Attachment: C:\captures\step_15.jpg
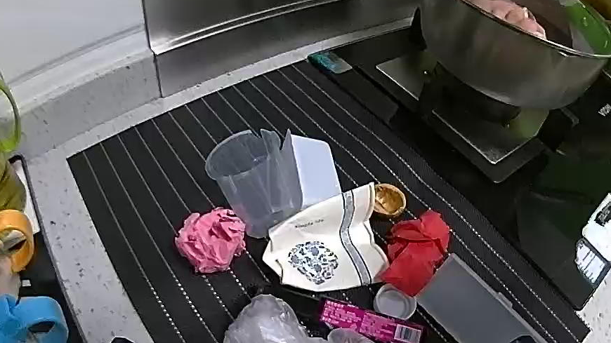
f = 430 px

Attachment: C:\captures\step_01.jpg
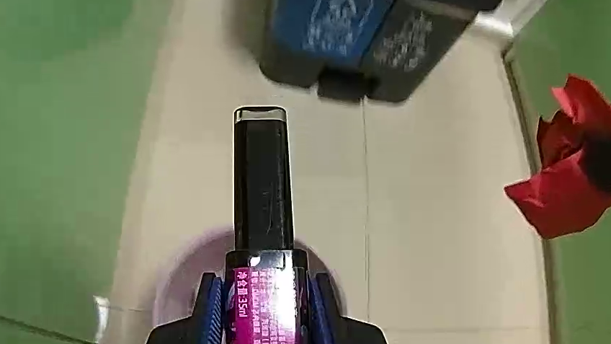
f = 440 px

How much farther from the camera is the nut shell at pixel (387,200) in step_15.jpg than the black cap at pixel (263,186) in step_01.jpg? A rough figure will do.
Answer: 26 centimetres
